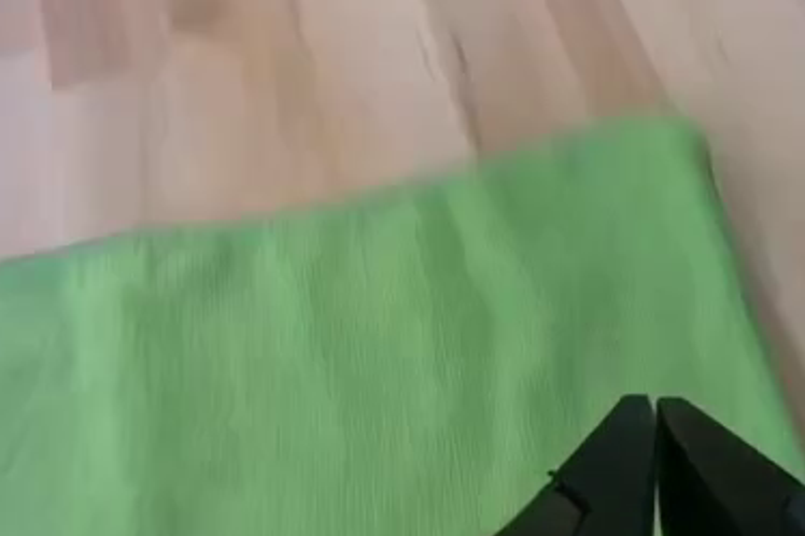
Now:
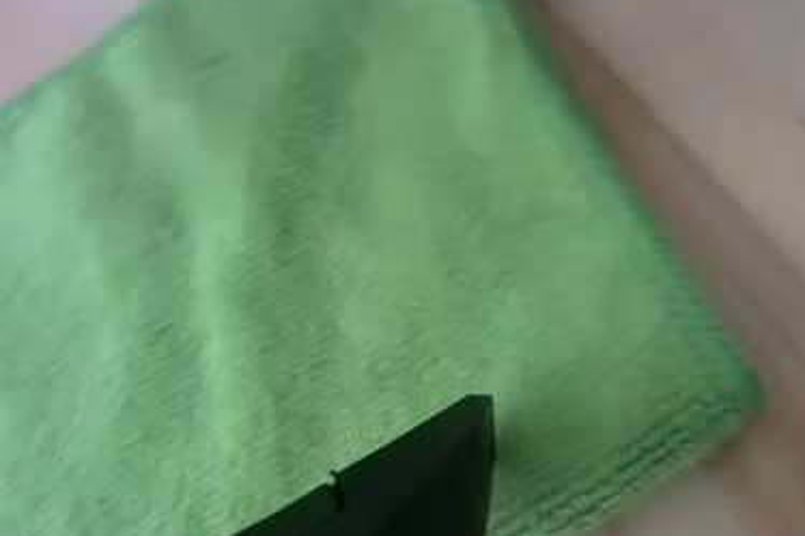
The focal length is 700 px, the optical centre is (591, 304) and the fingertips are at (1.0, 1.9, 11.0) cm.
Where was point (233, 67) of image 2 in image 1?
[548, 246]
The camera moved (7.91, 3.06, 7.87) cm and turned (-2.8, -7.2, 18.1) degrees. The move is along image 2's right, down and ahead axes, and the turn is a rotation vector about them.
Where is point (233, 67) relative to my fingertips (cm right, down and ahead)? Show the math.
Same point in image 1: (548, 246)
Lens distortion: small
With the camera's turn undone = (548, 246) rotated by (2.8, 7.2, -18.1) degrees = (613, 215)
Parallax in x = 613 - 233 = 380 px
Pixels from centre = 613 - 591 = 22 px
Depth = (focal length * move right - pixels from centre * move ahead) / parallax = (700 * 7.91 - 22 * 7.87) / 380 = (5537 - 173.14) / 380 = 5363.86 / 380 = 14.1 cm
Right of the camera = (x - centre x) * depth / focal length = (233 - 591) * 14.1 / 700 = -7.2 cm
Down from the camera = (y - centre y) * depth / focal length = (67 - 304) * 14.1 / 700 = -4.8 cm
From the fingertips = (right, down, depth) - fingertips = (-7.2, -4.8, 14.1) - (1.0, 1.9, 11.0) = (-8.2, -6.7, 3.1) cm
Between the fingers? no
